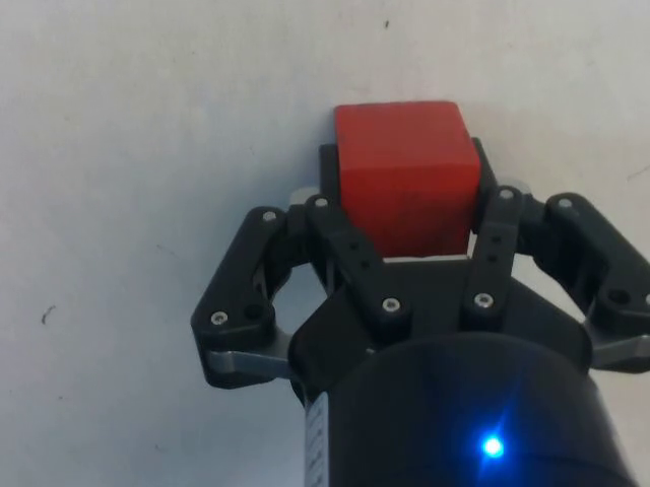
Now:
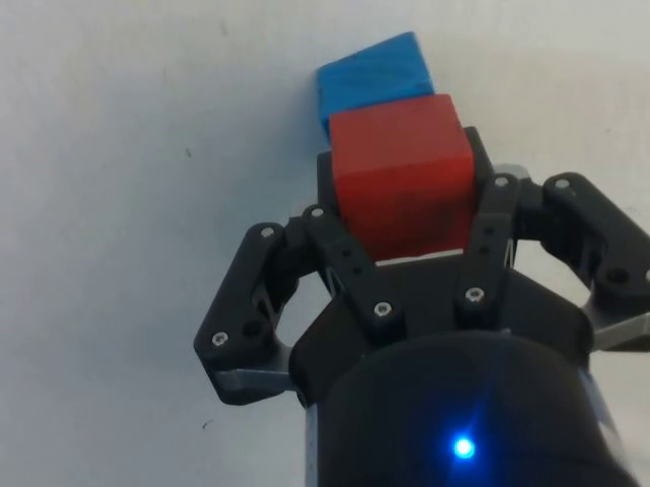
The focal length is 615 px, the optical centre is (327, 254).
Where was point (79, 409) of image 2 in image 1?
out of view
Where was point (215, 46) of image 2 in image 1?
out of view
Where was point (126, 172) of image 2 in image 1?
out of view
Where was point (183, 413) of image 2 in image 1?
[4, 295]
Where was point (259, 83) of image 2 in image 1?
out of view
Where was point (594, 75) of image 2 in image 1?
out of view
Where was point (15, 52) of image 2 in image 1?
out of view
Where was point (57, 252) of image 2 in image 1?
out of view
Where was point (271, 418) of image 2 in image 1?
[143, 303]
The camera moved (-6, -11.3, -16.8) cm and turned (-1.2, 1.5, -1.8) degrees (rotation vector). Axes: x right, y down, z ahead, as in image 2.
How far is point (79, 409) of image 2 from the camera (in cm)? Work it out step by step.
In image 1: out of view, so can't triangulate
Depth by eye: about 46.5 cm
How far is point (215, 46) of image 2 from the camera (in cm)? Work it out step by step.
In image 1: out of view, so can't triangulate
Depth by eye: about 29.0 cm
